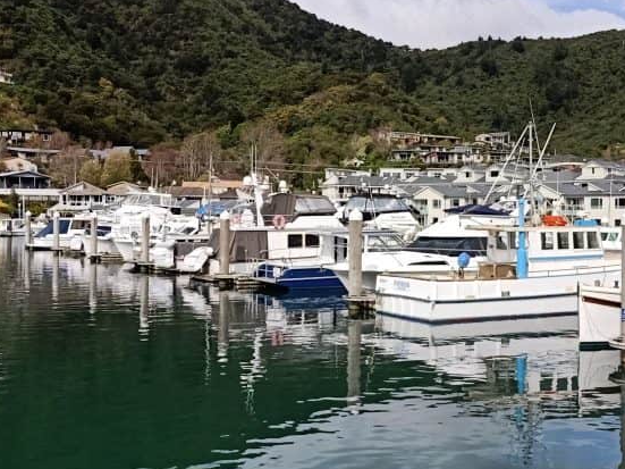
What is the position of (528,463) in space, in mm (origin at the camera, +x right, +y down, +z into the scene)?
(3503, 3734, 14094)

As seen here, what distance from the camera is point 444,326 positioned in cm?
2901

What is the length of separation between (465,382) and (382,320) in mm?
10229

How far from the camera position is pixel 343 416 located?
1758 cm

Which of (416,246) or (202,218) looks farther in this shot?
(202,218)

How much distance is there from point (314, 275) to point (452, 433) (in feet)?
82.1

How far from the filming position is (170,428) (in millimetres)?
16911

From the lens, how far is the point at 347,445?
1542cm

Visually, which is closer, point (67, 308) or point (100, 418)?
point (100, 418)

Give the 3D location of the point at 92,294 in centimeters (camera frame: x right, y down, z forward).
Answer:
(-979, 269, 4089)

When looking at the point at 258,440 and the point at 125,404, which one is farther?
the point at 125,404

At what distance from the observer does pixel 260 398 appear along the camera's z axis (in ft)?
63.6

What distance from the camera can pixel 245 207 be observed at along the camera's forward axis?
5563 cm

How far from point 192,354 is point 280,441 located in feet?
31.5

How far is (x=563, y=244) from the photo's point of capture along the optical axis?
103ft

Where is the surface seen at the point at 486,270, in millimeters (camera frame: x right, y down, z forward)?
(6219, 1312, 31086)

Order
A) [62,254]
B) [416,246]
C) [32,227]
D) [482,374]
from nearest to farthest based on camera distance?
[482,374]
[416,246]
[62,254]
[32,227]

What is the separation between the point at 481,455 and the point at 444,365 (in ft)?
27.3

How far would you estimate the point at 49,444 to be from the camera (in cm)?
1596

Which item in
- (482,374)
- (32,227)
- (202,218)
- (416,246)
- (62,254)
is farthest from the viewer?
(32,227)

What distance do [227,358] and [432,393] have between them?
6929 mm

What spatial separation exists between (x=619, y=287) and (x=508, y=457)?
35.6ft

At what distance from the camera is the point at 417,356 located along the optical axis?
2422cm
